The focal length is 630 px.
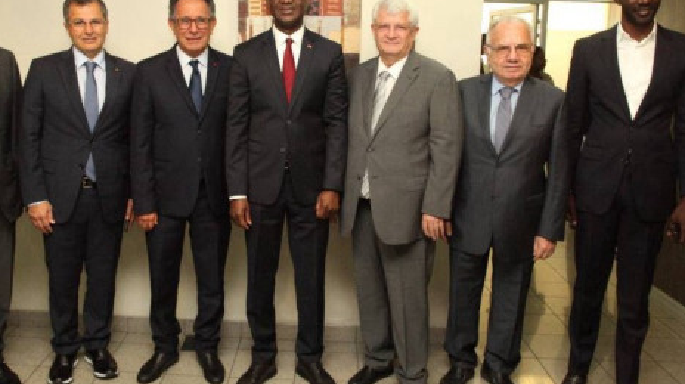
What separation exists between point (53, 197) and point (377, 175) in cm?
148

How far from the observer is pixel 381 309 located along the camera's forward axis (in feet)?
9.91

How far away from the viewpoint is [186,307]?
360cm

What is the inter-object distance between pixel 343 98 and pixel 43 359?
2.05 metres

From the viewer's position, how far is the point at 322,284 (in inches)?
119

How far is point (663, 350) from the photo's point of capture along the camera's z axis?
3637 mm

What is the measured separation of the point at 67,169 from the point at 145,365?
3.39 feet

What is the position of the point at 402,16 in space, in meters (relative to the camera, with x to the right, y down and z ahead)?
(0.25, -0.74, 2.67)

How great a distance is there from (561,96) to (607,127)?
9.1 inches

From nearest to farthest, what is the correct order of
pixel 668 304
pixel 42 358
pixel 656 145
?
1. pixel 656 145
2. pixel 42 358
3. pixel 668 304

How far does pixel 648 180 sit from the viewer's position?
2696 mm

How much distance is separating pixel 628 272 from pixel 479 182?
0.76 metres

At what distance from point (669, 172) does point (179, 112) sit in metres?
2.13

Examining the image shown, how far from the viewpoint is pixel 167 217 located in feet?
9.61

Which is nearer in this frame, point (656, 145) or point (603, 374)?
point (656, 145)

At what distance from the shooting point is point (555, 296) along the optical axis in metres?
4.59

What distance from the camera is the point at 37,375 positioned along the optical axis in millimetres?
3037

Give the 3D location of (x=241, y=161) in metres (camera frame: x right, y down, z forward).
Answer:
(-0.46, -0.14, 2.81)

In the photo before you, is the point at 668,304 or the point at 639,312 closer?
the point at 639,312

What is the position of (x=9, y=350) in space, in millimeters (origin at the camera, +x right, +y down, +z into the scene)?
(-1777, 848, 3296)

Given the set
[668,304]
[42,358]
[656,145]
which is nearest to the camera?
[656,145]

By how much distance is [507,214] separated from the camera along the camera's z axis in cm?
275

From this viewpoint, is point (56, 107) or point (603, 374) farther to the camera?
point (603, 374)
